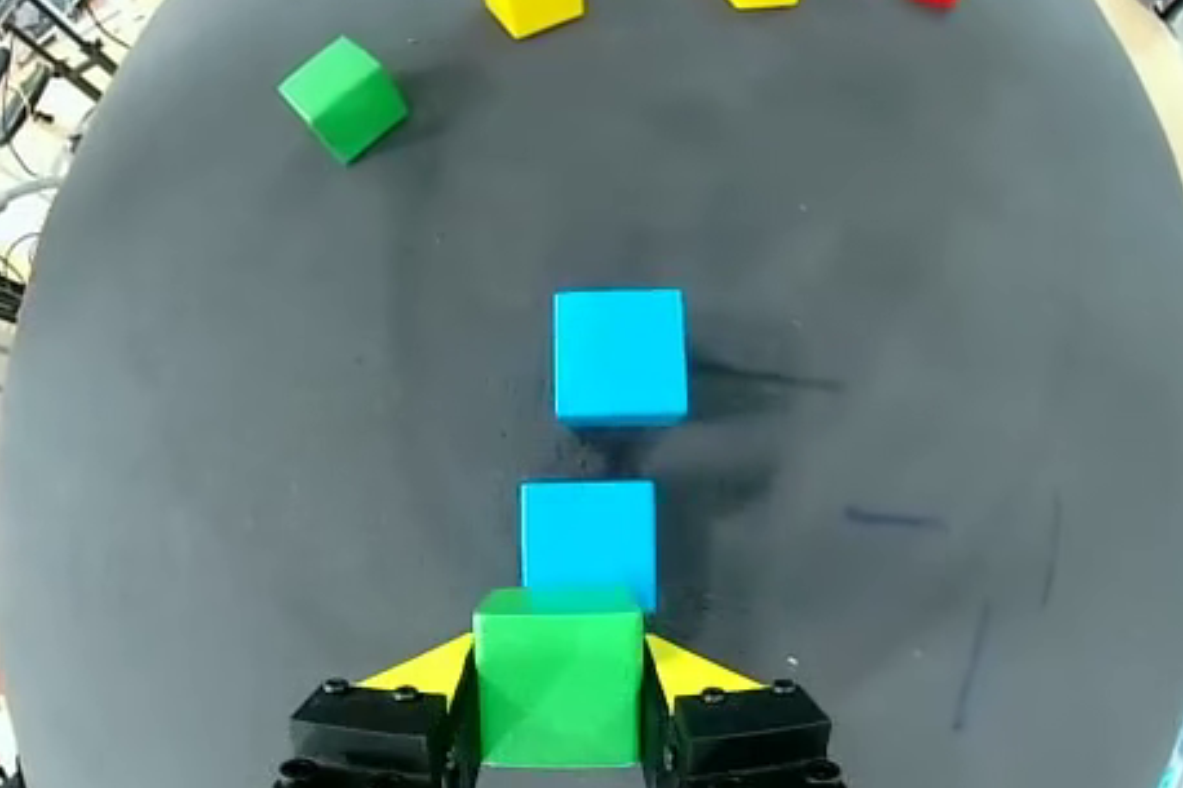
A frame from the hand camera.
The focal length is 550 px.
If the robot picked up the green cube at (342, 89), it would carry it to the blue cube at (618, 339) by moving it to the right in the frame.
The green cube at (342, 89) is the target; the vertical direction the blue cube at (618, 339) needs to travel in the image is up.
